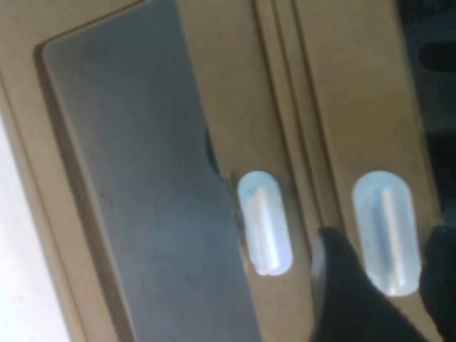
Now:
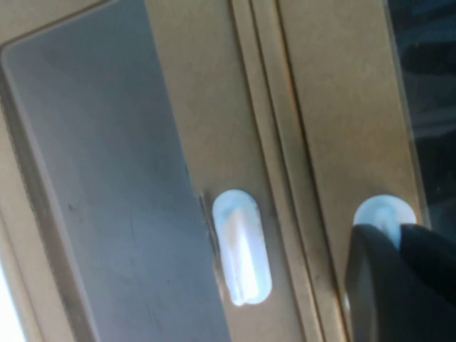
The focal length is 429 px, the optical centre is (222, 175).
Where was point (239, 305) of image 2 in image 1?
[261, 276]
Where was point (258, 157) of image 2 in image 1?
[280, 141]
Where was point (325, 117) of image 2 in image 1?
[340, 104]
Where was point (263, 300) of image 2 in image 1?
[284, 272]
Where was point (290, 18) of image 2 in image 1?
[309, 15]
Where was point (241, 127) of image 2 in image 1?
[264, 114]
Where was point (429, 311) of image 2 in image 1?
on the gripper
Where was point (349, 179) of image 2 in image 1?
[362, 159]
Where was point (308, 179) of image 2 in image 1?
[325, 161]
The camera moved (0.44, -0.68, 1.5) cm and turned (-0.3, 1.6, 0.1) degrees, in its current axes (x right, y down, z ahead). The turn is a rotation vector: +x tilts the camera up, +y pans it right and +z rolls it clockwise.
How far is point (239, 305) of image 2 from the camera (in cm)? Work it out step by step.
Match in image 1: (261, 276)
Lens distortion: small
With the camera's turn undone = (261, 276) rotated by (0.3, -1.6, -0.1) degrees = (249, 273)
Shift in y = 273 - 305 = -32 px
Pixels from centre = 273 - 175 = 98 px
Depth = (focal length * move down - pixels from centre * move ahead) / shift = (429 * (-0.68) - 98 * 1.5) / (-32) = (-291.72 - 147) / (-32) = -438.72 / (-32) = 13.7 cm
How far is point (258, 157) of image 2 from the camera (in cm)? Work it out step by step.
Match in image 1: (280, 141)
Lens distortion: small
With the camera's turn undone = (280, 141) rotated by (0.3, -1.6, -0.1) degrees = (268, 139)
Shift in y = 139 - 157 = -18 px
Pixels from centre = 139 - 175 = -36 px
Depth = (focal length * move down - pixels from centre * move ahead) / shift = (429 * (-0.68) - (-36) * 1.5) / (-18) = (-291.72 - (-54)) / (-18) = -237.72 / (-18) = 13.2 cm
